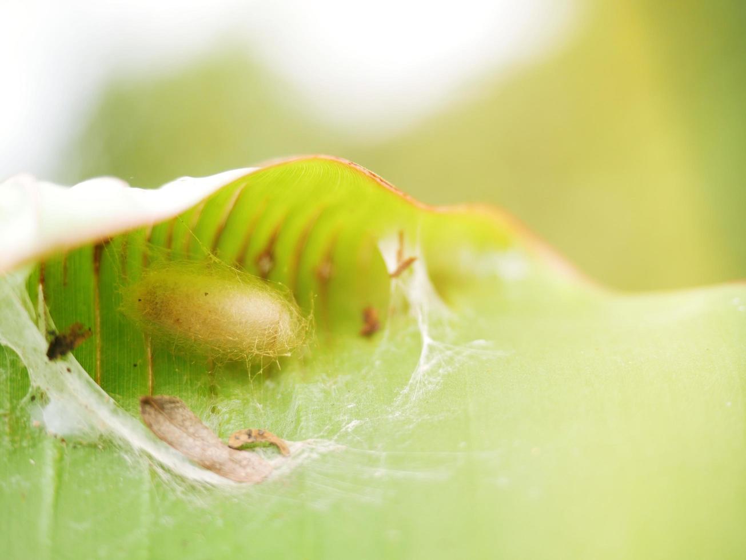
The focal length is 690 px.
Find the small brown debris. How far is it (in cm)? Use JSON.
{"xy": [200, 440], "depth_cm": 7.3}
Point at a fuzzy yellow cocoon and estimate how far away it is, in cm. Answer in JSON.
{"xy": [215, 310], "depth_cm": 7.8}
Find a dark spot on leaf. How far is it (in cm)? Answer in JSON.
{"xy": [67, 341], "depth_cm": 7.2}
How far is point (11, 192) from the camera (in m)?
0.063
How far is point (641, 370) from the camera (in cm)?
7.7
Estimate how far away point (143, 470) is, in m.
0.072
